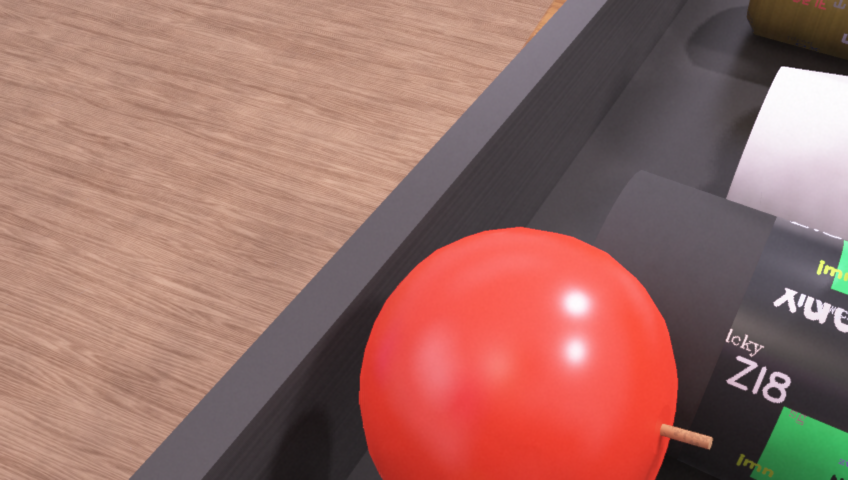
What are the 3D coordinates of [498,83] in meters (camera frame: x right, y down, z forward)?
(0.024, -0.051, 0.285)

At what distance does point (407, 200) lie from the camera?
243mm

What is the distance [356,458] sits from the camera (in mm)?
262

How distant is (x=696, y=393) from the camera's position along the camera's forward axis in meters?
0.22

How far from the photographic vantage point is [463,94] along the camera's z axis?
64.77 inches

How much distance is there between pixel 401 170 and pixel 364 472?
1236 millimetres

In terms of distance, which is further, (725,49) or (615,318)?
(725,49)

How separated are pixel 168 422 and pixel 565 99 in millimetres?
928

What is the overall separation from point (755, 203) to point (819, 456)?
9.8cm

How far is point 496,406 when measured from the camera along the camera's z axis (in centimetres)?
16.5

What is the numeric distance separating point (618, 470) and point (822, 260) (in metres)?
0.09

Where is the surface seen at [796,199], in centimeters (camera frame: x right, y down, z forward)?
(11.8, -1.3, 27.5)

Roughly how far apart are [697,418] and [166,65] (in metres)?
1.64

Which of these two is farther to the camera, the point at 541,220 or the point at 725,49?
the point at 725,49

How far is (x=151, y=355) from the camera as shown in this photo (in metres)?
1.20

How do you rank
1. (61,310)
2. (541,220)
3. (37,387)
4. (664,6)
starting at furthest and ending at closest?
(61,310) → (37,387) → (664,6) → (541,220)

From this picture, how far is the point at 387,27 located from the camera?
5.952ft

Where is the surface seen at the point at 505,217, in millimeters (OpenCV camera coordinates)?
(29, -8, 309)

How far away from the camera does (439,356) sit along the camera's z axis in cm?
17.2

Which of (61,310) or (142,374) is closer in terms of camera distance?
(142,374)

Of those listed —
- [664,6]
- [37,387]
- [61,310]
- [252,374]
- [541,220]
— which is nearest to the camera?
[252,374]

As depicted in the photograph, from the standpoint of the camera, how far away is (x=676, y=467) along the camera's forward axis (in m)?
0.27

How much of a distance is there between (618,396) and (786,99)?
15.6 centimetres
